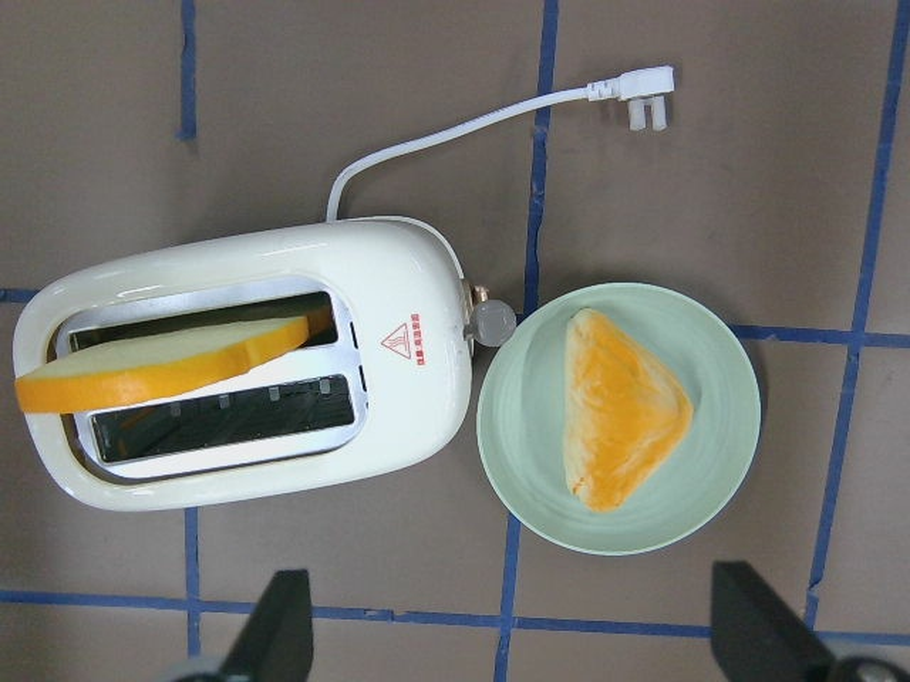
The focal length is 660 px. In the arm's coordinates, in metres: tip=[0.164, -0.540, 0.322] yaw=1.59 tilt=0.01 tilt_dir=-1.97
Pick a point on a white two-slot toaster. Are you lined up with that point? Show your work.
White two-slot toaster: at (241, 270)
Going straight down, the gripper lands at: (479, 372)
Gap right in the picture ~ -0.115 m
Gap up in the picture ~ 0.076 m
Picture right, in the arm's axes = (cos(yaw), sin(yaw)) = (cos(1.59), sin(1.59)) = (-0.019, 1.000)
Picture up, in the arm's axes = (-sin(yaw), cos(yaw)) = (-1.000, -0.019)
Move = gap right * picture right + gap up * picture up = -0.115 * (-0.019, 1.000) + 0.076 * (-1.000, -0.019) = (-0.074, -0.116) m
New position = tip + move = (0.164, -0.540) + (-0.074, -0.116) = (0.090, -0.656) m
Distance to move = sqrt((-0.074)**2 + (-0.116)**2) = 0.138 m
Lined up (within 0.02 m)? 0.138 >= 0.02, so no
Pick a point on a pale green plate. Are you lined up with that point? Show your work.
Pale green plate: at (711, 489)
Going straight down, the gripper lands at: (479, 372)
Gap right in the picture ~ 0.169 m
Gap up in the picture ~ -0.089 m
Picture right, in the arm's axes = (cos(yaw), sin(yaw)) = (cos(1.59), sin(1.59)) = (-0.019, 1.000)
Picture up, in the arm's axes = (-sin(yaw), cos(yaw)) = (-1.000, -0.019)
Move = gap right * picture right + gap up * picture up = 0.169 * (-0.019, 1.000) + (-0.089) * (-1.000, -0.019) = (0.086, 0.171) m
New position = tip + move = (0.164, -0.540) + (0.086, 0.171) = (0.250, -0.369) m
Distance to move = sqrt(0.086**2 + 0.171**2) = 0.191 m
Lined up (within 0.02 m)? 0.191 >= 0.02, so no
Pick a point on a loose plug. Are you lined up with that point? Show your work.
Loose plug: at (641, 101)
Going straight down, the gripper lands at: (479, 372)
Gap right in the picture ~ 0.110 m
Gap up in the picture ~ 0.182 m
Picture right, in the arm's axes = (cos(yaw), sin(yaw)) = (cos(1.59), sin(1.59)) = (-0.019, 1.000)
Picture up, in the arm's axes = (-sin(yaw), cos(yaw)) = (-1.000, -0.019)
Move = gap right * picture right + gap up * picture up = 0.110 * (-0.019, 1.000) + 0.182 * (-1.000, -0.019) = (-0.184, 0.107) m
New position = tip + move = (0.164, -0.540) + (-0.184, 0.107) = (-0.020, -0.433) m
Distance to move = sqrt((-0.184)**2 + 0.107**2) = 0.213 m
Lined up (within 0.02 m)? 0.213 >= 0.02, so no
